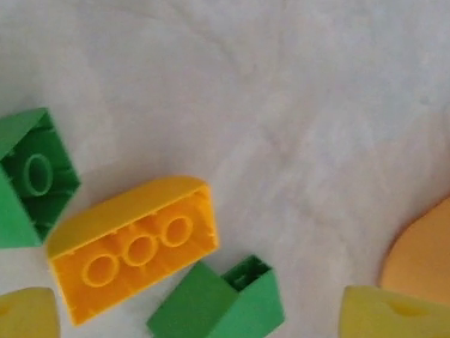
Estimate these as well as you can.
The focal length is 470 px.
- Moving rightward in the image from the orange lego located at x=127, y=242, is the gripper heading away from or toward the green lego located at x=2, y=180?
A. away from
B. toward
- A
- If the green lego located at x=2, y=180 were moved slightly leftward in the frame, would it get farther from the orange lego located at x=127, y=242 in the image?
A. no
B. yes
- B
